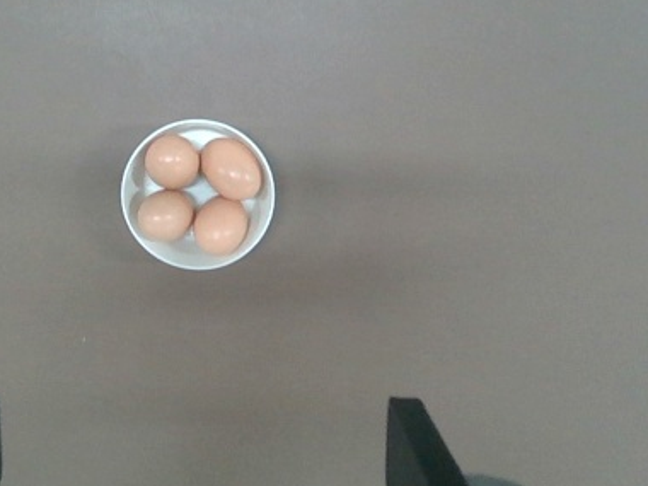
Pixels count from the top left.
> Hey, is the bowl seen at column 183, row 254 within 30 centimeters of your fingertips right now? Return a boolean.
False
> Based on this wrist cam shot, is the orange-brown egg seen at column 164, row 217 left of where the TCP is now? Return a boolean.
True
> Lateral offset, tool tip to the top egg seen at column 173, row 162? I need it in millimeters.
Left by 39 millimeters.
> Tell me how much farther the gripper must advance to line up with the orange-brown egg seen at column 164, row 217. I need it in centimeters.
Around 35.0 centimeters.
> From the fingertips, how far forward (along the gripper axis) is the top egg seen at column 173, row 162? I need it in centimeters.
Around 34.5 centimeters.
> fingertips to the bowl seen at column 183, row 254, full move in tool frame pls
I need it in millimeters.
Left by 33 millimeters, then down by 47 millimeters, then forward by 361 millimeters.
